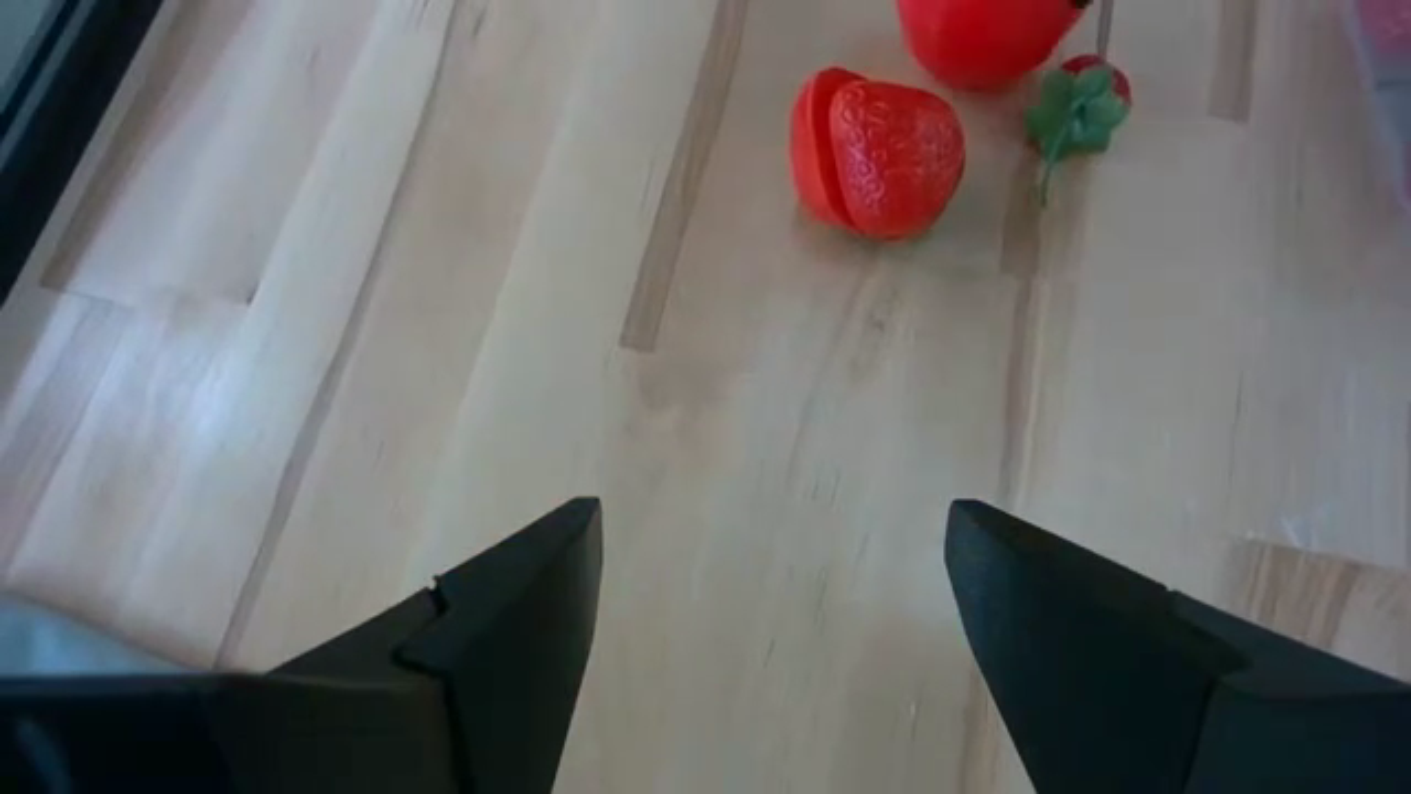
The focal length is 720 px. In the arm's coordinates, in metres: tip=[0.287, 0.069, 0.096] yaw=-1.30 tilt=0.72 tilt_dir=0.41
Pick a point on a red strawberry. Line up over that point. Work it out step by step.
Red strawberry: pixel (874, 140)
Where the gripper would land: (791, 593)
Error right in the picture: about 0.027 m
Error up in the picture: about 0.113 m
Picture right, in the arm's axes = (cos(yaw), sin(yaw)) = (cos(-1.30), sin(-1.30)) = (0.267, -0.964)
Picture up, in the arm's axes = (-sin(yaw), cos(yaw)) = (0.964, 0.267)
Move = error right * picture right + error up * picture up = 0.027 * (0.267, -0.964) + 0.113 * (0.964, 0.267) = (0.116, 0.004) m
New position = tip + move = (0.287, 0.069) + (0.116, 0.004) = (0.403, 0.073) m
Distance to move = sqrt(0.116^2 + 0.004^2) = 0.116 m
Lined up already (within 0.02 m)? 0.116 >= 0.02, so no
